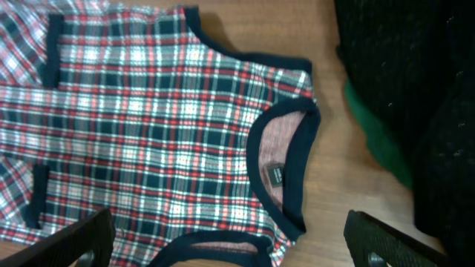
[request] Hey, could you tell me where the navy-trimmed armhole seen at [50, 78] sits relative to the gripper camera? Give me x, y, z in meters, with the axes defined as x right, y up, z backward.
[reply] (-0.292, 0.086, -0.375)
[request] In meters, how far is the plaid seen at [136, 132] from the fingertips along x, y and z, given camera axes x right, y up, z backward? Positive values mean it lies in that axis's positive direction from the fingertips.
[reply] (-0.148, 0.035, -0.264)
